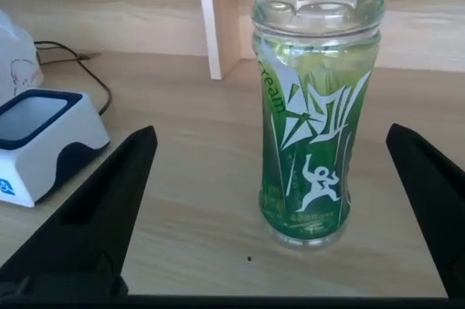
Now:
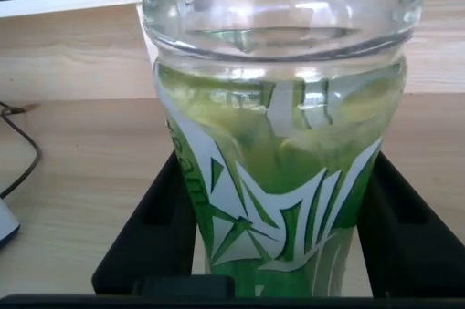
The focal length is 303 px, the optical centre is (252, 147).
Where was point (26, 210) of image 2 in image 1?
[110, 132]
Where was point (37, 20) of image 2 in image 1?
out of view
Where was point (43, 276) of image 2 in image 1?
hidden
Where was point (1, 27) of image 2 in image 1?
out of view
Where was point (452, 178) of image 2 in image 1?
[444, 136]
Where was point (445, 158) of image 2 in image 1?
[442, 121]
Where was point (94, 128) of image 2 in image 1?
[151, 77]
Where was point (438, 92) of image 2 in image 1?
[453, 69]
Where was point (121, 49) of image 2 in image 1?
[175, 10]
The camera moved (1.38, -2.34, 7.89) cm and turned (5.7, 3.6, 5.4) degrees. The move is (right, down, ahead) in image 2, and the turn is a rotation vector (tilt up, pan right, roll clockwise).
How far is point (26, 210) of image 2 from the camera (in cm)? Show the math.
In image 1: (110, 132)
Lens distortion: small
With the camera's turn undone = (110, 132) rotated by (-5.7, -3.6, -5.4) degrees = (86, 177)
Shift in x = 86 - 26 = 60 px
Pixels from centre = 86 - 252 = -166 px
Depth = (focal length * move right - pixels from centre * move ahead) / shift = (303 * 1.38 - (-166) * 7.89) / 60 = (418.14 - (-1309.74)) / 60 = 1727.88 / 60 = 28.8 cm
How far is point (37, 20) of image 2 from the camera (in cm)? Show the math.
In image 1: out of view, so can't triangulate
Estimated depth ~ 48.6 cm
